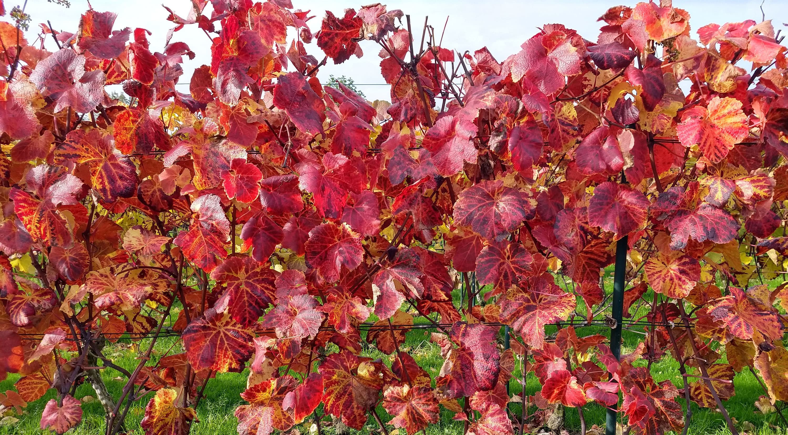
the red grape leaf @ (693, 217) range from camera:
110.7cm.
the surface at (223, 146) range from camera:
107.4cm.
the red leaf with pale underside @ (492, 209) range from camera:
109.1cm.
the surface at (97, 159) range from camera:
111.1cm.
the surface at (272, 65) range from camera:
115.0cm.
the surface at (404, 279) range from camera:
113.0cm.
